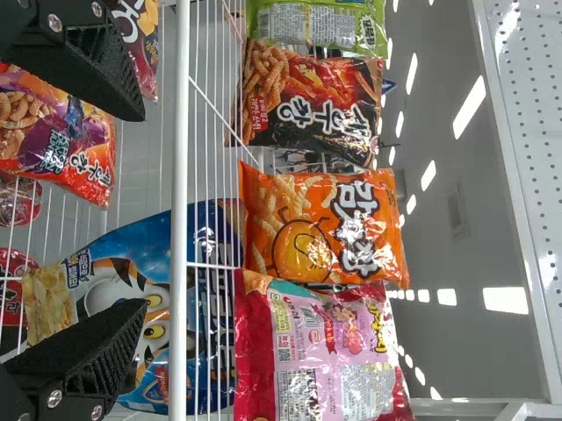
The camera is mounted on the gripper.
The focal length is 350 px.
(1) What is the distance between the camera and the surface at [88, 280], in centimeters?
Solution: 42
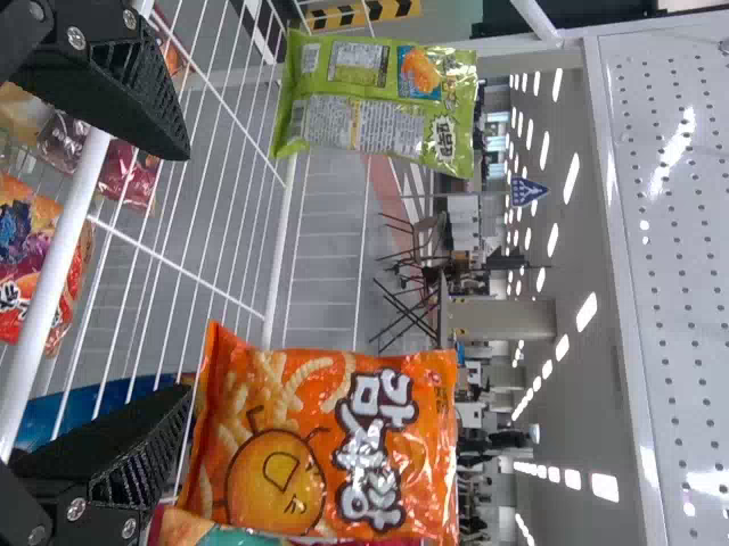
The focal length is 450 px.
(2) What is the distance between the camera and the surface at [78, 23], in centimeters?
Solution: 10
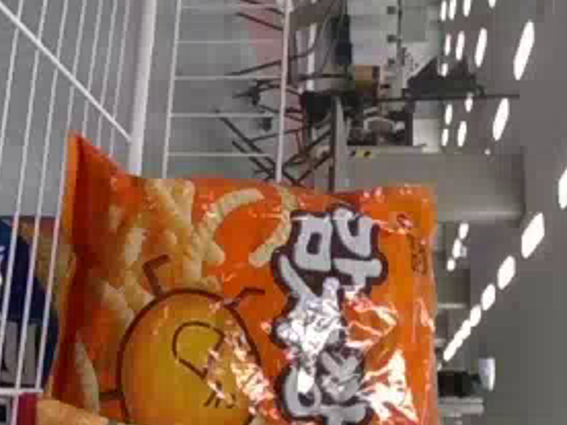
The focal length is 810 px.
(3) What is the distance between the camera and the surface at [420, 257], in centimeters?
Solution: 49
